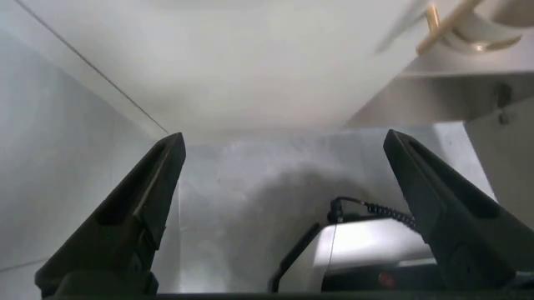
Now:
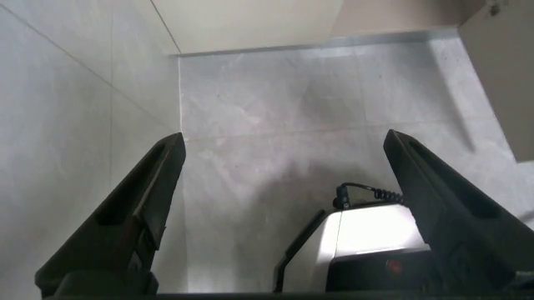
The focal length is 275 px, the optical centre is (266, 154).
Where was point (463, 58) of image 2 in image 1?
[468, 143]
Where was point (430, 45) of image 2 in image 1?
[435, 130]
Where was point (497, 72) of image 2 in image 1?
[506, 179]
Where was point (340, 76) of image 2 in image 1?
[345, 161]
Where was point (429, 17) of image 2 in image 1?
[437, 113]
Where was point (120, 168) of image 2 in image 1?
out of view
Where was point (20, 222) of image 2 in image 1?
out of view
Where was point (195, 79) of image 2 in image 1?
[195, 162]
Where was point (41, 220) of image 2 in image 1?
out of view
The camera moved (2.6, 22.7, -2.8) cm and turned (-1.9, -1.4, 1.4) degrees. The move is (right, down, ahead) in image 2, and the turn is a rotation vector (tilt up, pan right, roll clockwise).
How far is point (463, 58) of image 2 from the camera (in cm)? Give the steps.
Match in image 1: (468, 143)
Lens distortion: small
Without the rotation = (468, 143) rotated by (1.9, 1.4, -1.4) degrees = (479, 128)
Shift in y = 128 - 58 = 70 px
Pixels from centre = 128 - 154 = -26 px
Depth = (focal length * move down - pixels from centre * move ahead) / shift = (275 * 22.7 - (-26) * (-2.8)) / 70 = (6242.5 - 72.8) / 70 = 6169.7 / 70 = 88.1 cm
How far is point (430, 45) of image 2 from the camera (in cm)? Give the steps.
Match in image 1: (435, 130)
Lens distortion: small
Without the rotation = (435, 130) rotated by (1.9, 1.4, -1.4) degrees = (444, 116)
Shift in y = 116 - 45 = 71 px
Pixels from centre = 116 - 154 = -38 px
Depth = (focal length * move down - pixels from centre * move ahead) / shift = (275 * 22.7 - (-38) * (-2.8)) / 71 = (6242.5 - 106.4) / 71 = 6136.1 / 71 = 86.4 cm
